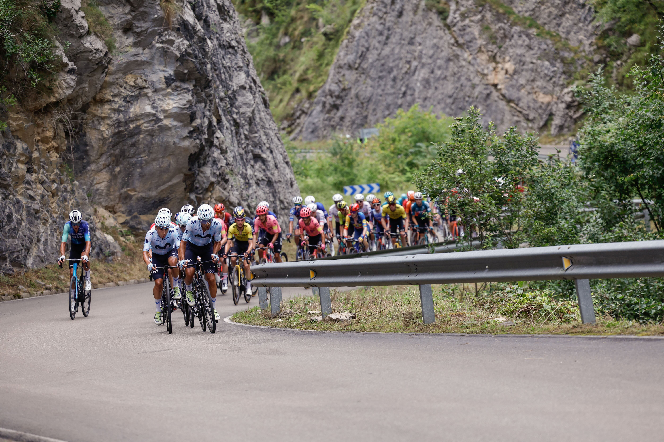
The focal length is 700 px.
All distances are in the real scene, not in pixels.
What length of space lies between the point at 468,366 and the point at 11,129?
726 inches

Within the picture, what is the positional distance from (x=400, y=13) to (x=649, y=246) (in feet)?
184

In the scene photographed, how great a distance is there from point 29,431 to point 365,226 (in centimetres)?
1458

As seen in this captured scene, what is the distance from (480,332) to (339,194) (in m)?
14.0

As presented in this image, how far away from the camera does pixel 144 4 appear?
24969mm

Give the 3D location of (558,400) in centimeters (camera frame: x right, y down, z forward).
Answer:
(161, 127, 498)

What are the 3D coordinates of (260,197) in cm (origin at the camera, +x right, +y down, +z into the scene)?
(-320, -105, 3128)

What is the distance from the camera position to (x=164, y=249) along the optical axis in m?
11.5

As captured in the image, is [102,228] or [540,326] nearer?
[540,326]

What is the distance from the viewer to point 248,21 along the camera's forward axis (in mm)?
72188

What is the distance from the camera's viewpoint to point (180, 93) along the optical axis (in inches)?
1003

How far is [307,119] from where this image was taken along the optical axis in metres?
62.5

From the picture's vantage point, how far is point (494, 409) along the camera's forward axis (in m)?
4.90

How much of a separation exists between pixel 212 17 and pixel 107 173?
10.1 metres

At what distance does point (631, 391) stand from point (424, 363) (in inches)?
81.4

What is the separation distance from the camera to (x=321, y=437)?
4.62 m

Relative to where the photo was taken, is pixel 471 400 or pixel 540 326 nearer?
pixel 471 400

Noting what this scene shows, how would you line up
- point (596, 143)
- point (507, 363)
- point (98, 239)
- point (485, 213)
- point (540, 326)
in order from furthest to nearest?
point (98, 239) → point (596, 143) → point (485, 213) → point (540, 326) → point (507, 363)

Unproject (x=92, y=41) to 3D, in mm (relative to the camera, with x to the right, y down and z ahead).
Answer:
(-7779, -5850, 22797)

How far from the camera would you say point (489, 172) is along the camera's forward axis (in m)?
13.3

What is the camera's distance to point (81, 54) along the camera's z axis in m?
22.6

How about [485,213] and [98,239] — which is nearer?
[485,213]

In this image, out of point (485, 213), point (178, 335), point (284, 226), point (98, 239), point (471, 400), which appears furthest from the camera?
point (284, 226)
